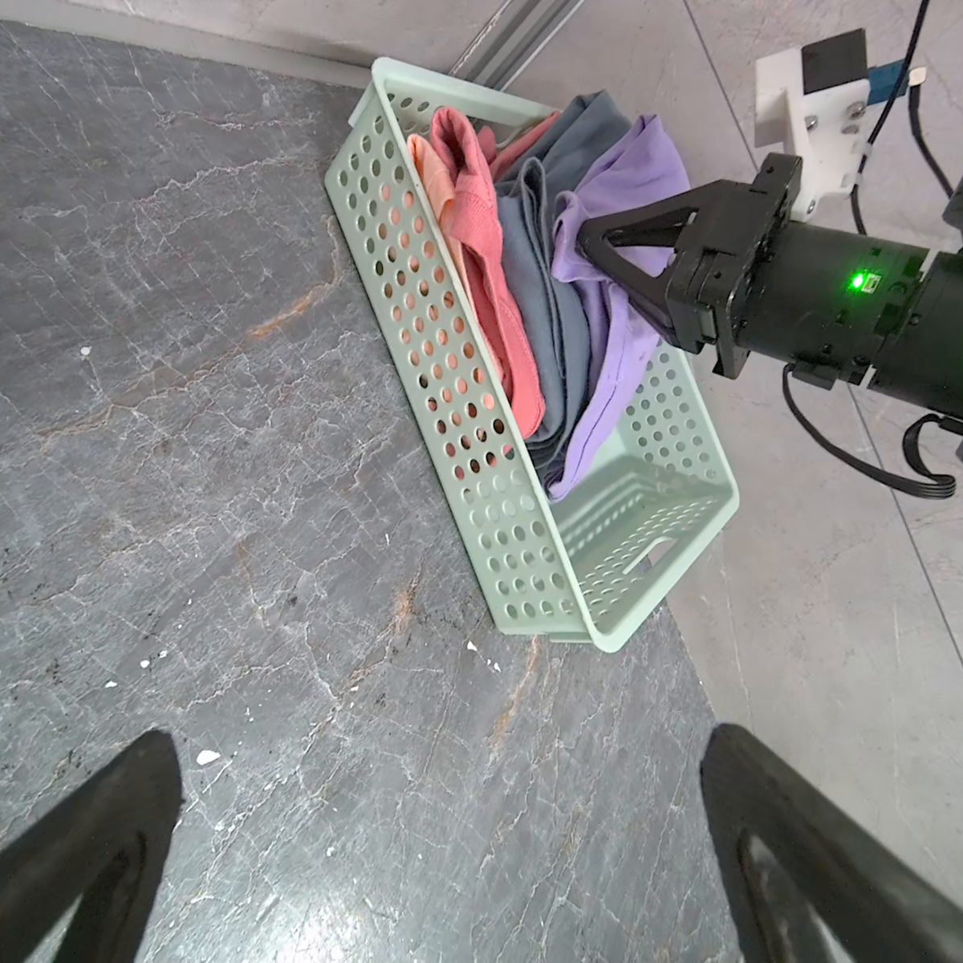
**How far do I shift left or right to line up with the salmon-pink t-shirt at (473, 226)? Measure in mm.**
Right: 18 mm

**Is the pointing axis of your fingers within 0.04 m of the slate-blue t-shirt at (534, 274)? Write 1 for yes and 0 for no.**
0

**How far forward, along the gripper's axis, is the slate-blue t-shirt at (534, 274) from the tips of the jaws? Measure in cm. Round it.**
25 cm

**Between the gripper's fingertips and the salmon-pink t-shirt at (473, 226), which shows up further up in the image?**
The salmon-pink t-shirt at (473, 226)

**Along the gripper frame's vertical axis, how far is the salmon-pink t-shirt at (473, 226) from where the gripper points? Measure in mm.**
Up: 64 mm

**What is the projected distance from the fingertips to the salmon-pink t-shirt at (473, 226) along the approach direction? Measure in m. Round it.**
0.23 m

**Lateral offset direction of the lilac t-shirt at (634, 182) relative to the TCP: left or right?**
Right

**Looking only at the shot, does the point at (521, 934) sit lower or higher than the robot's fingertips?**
Lower

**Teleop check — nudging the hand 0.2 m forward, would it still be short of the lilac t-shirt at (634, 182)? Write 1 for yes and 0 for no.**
1

